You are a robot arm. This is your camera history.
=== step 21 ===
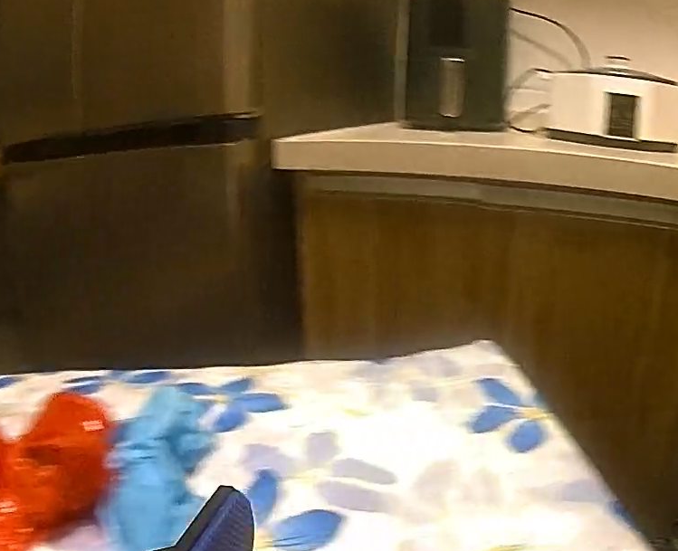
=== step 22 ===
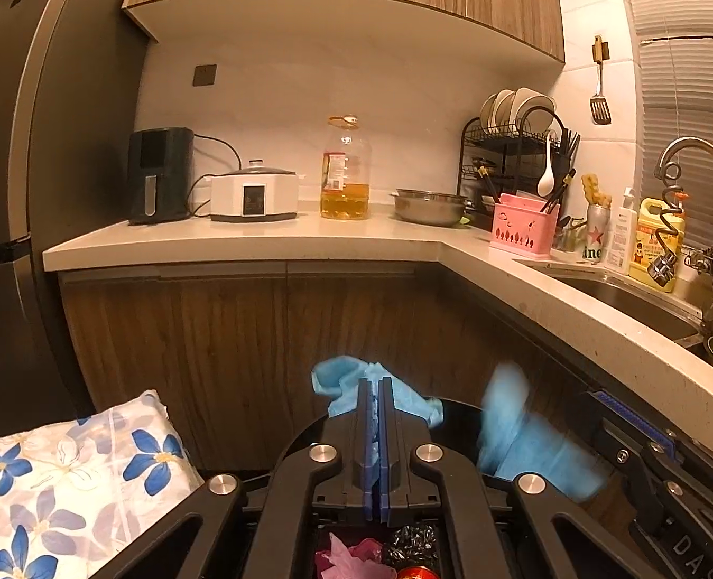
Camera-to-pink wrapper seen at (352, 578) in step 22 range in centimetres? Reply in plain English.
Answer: The camera is separated from the pink wrapper seen at (352, 578) in step 22 by 24.6 cm.
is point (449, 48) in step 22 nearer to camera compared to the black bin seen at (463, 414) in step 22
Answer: No
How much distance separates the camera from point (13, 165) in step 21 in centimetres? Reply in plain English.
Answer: In camera coordinates, point (13, 165) in step 21 has a depth of 107.8 cm.
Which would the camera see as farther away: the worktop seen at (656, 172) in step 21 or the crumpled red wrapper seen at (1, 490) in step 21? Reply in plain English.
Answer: Given the worktop seen at (656, 172) in step 21 and the crumpled red wrapper seen at (1, 490) in step 21, the farther one from the lens is the worktop.
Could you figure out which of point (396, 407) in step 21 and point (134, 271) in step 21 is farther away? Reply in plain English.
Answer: Of point (396, 407) in step 21 and point (134, 271) in step 21, the more remote from the camera is point (134, 271) in step 21.
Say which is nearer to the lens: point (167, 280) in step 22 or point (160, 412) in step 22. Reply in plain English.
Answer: Comparing point (167, 280) in step 22 and point (160, 412) in step 22, the smaller distance from the camera belongs to point (160, 412) in step 22.
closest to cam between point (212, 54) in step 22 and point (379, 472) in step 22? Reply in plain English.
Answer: From the camera's viewpoint, the closer of point (212, 54) in step 22 and point (379, 472) in step 22 is point (379, 472) in step 22.
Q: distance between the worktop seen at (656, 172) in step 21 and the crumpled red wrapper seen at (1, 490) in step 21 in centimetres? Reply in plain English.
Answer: The direct distance between the worktop seen at (656, 172) in step 21 and the crumpled red wrapper seen at (1, 490) in step 21 works out to 78.6 cm.
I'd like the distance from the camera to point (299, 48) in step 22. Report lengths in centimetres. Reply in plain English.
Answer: Judging by eye, point (299, 48) in step 22 is 97.3 cm from the camera.
